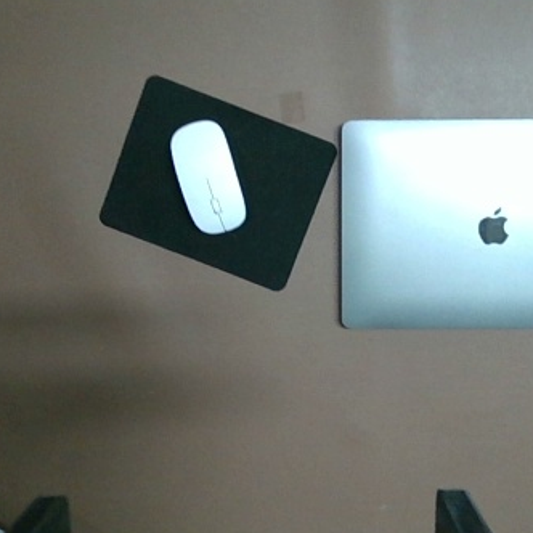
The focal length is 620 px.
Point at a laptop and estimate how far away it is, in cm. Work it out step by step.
Pixel: (480, 223)
Edges: (494, 121), (494, 326)
Apparent size = 326 - 121 = 205 px
Real size ≈ 20.7 cm
Distance = focal length * real size / apparent size = 620 * 20.7 / 205 = 62.6 cm
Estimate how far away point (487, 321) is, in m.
0.640
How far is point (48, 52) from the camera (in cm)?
62.6
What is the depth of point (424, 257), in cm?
63.3
